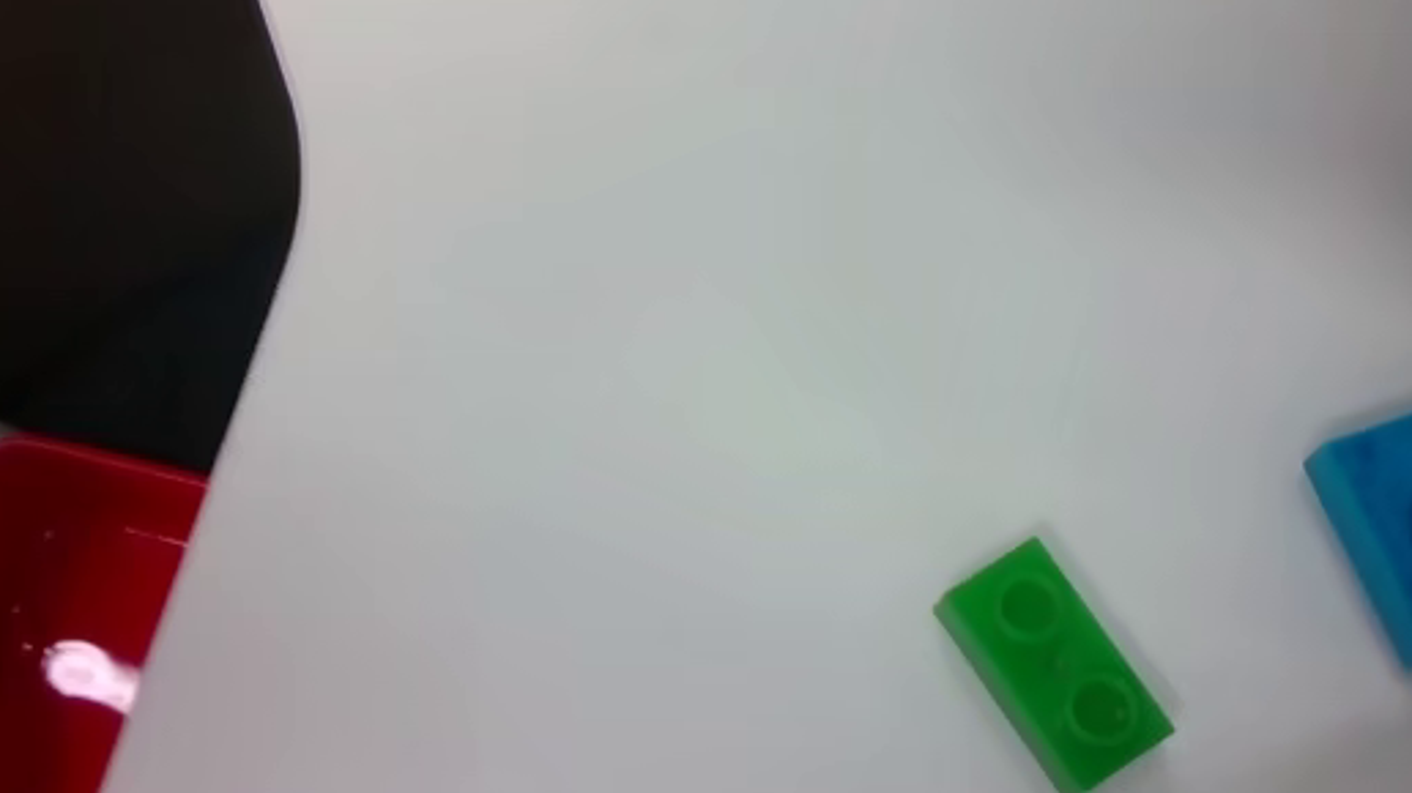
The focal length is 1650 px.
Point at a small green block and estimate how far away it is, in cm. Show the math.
Location: (1030, 633)
Edge pixels: (983, 570), (1122, 767)
Apparent span = √((1122 − 983)² + (767 − 570)²) = 241 px
Actual span ≈ 3.2 cm
Depth = focal length × actual span ÷ apparent span = 1650 × 3.2 ÷ 241 = 21.9 cm
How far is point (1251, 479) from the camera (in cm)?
24.4
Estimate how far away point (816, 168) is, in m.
0.257
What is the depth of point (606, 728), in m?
0.226
